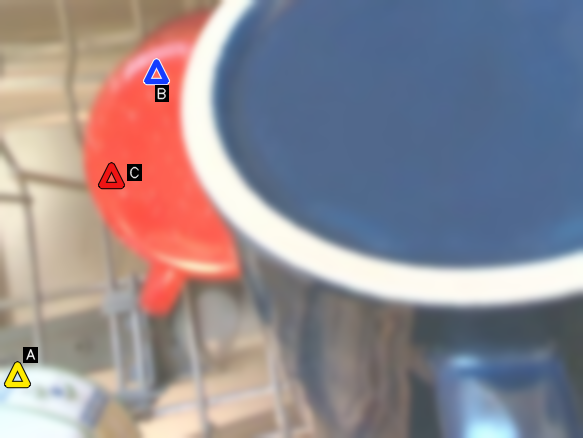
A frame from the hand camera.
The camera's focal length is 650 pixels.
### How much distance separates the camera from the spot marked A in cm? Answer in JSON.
{"result_cm": 23.9}

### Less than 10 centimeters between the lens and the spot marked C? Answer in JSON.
{"result": false}

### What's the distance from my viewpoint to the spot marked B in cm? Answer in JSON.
{"result_cm": 20.5}

